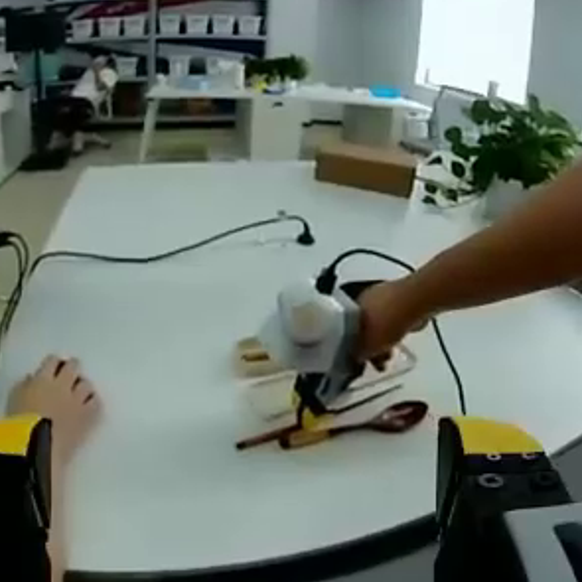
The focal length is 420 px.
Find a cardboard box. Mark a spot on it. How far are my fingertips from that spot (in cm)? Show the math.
Where the fingertips would meet: at (253, 393), depth ≈ 12.4 cm
Cardboard box: at (356, 166), depth ≈ 118.8 cm
Ahead = object depth - fingertip depth = 118.8 - 12.4 = 106.4 cm
Right of the fingertips ≈ 27.8 cm
Down from the fingertips ≈ -24.1 cm
Straight-line distance = √(ahead² + right² + down²) = √(106.4² + 27.8² + (-24.1)²) = 112.6 cm
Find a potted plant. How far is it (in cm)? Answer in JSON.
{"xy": [517, 146], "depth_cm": 96.3}
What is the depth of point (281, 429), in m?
0.428
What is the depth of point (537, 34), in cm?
247.0
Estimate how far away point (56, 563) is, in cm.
25.2
